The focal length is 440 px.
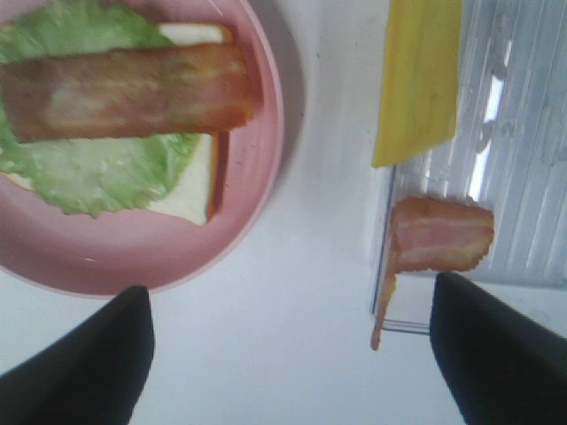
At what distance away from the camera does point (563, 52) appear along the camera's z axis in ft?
0.765

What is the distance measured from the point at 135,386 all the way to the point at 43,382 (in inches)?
1.45

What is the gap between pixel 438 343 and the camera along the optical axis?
4.54 inches

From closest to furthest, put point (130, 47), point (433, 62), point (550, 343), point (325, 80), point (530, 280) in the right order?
point (550, 343), point (433, 62), point (130, 47), point (325, 80), point (530, 280)

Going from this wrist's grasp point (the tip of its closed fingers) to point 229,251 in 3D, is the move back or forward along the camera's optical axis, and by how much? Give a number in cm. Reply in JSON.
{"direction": "forward", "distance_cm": 12.7}

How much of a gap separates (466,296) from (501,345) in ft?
0.055

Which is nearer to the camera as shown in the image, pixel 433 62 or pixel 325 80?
pixel 433 62

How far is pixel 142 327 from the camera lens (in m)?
0.111

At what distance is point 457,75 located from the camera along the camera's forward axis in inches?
8.98

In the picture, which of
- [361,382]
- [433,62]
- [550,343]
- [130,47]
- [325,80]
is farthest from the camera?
[361,382]

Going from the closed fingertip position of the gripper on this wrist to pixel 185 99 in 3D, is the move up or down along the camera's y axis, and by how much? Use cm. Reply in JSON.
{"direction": "up", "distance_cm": 7.9}

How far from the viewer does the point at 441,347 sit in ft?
0.375

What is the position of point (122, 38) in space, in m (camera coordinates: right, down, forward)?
(-0.079, -0.077, 0.219)

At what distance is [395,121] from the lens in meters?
0.183

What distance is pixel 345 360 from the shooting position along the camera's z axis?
0.960 feet

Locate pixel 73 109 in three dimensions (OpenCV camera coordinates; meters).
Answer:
(-0.105, -0.043, 0.225)

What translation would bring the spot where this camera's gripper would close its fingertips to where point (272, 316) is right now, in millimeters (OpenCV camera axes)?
(-7, 48, 168)

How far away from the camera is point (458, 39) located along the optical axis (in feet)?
0.720

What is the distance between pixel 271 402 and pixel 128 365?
22.8 centimetres

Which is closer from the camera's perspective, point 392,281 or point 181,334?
point 392,281

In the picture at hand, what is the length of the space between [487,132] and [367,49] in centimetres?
8.1

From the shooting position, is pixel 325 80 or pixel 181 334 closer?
pixel 325 80

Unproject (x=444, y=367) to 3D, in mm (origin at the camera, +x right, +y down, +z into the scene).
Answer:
(41, 44, 113)

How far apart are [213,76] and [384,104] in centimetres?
8.9

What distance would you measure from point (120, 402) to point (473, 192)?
0.719ft

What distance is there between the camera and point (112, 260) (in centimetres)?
26.7

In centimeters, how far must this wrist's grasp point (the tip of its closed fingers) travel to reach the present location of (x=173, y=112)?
13.5
